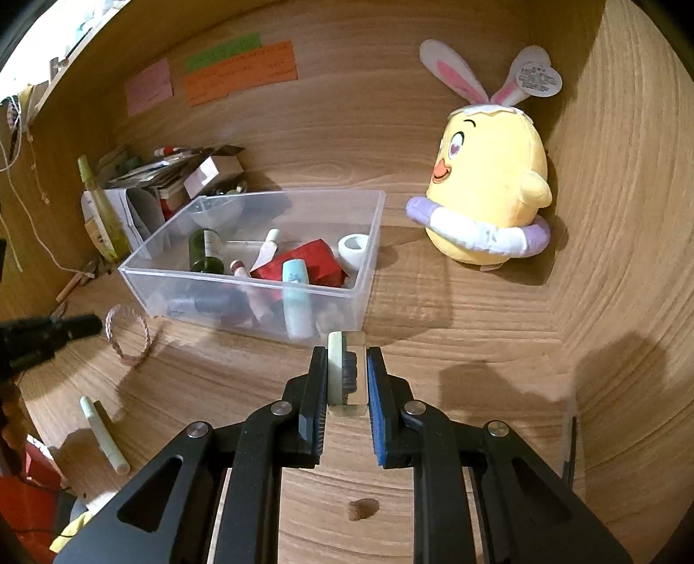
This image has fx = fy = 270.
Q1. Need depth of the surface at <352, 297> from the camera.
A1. I'd estimate 16.6 cm.

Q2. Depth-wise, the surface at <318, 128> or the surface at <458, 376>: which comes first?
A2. The nearer one is the surface at <458, 376>.

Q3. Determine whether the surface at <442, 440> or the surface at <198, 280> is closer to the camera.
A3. I'd say the surface at <442, 440>.

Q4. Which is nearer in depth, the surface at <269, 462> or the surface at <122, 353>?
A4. It's the surface at <269, 462>.

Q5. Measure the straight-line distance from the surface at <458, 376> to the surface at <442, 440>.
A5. Around 14.5 cm.

